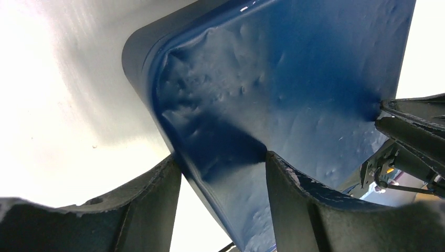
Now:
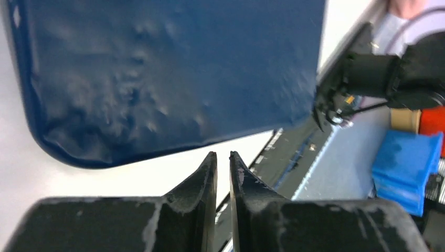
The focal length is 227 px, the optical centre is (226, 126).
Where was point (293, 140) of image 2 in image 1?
[340, 185]
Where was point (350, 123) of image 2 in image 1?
[383, 190]
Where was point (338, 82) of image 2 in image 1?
[390, 153]
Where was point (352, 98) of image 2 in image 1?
[391, 170]
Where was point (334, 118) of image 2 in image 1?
[375, 180]
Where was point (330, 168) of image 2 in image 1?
hidden
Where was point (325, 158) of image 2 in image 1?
hidden
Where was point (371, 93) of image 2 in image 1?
[416, 172]
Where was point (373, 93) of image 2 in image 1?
[418, 173]
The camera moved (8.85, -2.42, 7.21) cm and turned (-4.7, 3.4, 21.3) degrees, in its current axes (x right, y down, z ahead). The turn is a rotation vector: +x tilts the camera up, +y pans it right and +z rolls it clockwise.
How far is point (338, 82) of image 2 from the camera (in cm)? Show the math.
Same point in image 1: (390, 153)
Lens distortion: small
Without the rotation = (390, 153) rotated by (4.7, -3.4, -21.3) degrees = (367, 77)
Parallax in x = 367 - 338 = 29 px
Pixels from centre = 367 - 226 = 141 px
Depth = (focal length * move right - pixels from centre * move ahead) / parallax = (227 * 8.85 - 141 * 7.21) / 29 = (2008.95 - 1016.61) / 29 = 992.34 / 29 = 34.2 cm
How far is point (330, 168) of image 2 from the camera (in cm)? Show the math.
Same point in image 1: hidden, so can't triangulate
Depth by eye: about 41.2 cm
